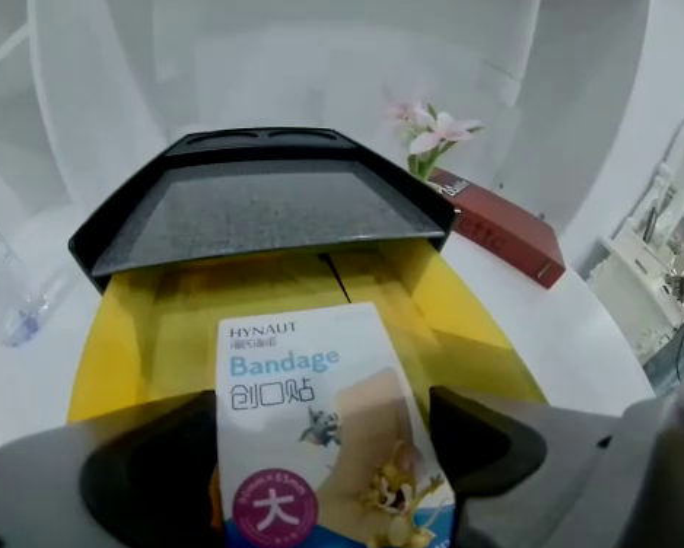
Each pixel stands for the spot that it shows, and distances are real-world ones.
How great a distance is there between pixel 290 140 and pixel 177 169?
0.12m

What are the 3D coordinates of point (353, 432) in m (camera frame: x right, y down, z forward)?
(0.006, 0.066, 0.079)

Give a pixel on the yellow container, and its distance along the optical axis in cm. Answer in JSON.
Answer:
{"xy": [483, 341], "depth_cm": 10.2}

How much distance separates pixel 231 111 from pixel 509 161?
0.58 metres

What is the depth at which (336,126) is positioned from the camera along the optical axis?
0.35 meters

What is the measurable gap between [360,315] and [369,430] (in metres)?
0.06

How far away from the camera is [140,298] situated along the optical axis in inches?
3.98

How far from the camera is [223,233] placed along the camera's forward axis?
0.11 m

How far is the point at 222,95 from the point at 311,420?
50.1 cm

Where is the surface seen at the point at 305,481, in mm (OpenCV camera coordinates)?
(-13, 79, 62)

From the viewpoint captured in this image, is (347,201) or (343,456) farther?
(347,201)

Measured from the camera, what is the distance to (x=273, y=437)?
7.2 cm

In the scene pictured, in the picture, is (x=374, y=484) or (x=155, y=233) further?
(x=155, y=233)

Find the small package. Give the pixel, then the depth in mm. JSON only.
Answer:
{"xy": [302, 356], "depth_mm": 99}

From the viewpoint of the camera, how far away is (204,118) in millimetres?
330

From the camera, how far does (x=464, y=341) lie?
0.366 ft

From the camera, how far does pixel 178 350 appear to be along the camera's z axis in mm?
101

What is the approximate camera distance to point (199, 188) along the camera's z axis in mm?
147

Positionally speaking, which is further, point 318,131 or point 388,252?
point 318,131
